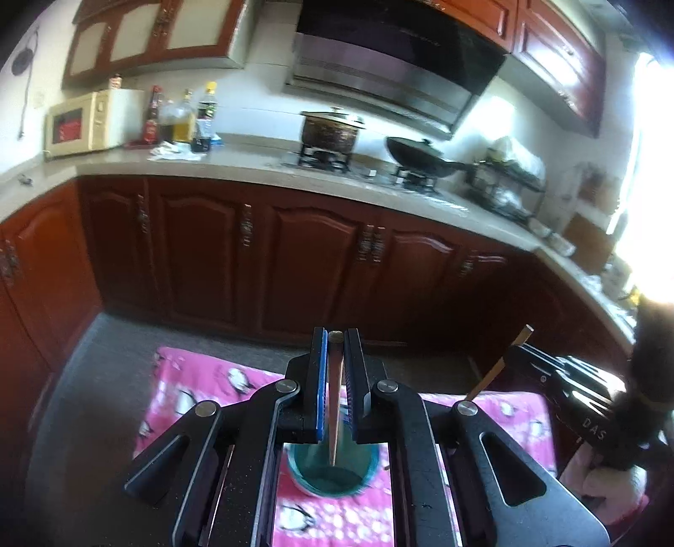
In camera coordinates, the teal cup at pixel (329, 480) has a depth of 0.256 meters.
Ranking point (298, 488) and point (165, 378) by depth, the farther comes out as point (165, 378).
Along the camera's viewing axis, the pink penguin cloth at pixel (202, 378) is 0.376 meters out.
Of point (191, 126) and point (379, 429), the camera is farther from point (191, 126).
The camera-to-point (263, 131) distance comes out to 1.107 meters.
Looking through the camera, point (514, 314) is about 1.016 meters away.
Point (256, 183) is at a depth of 0.725 meters.
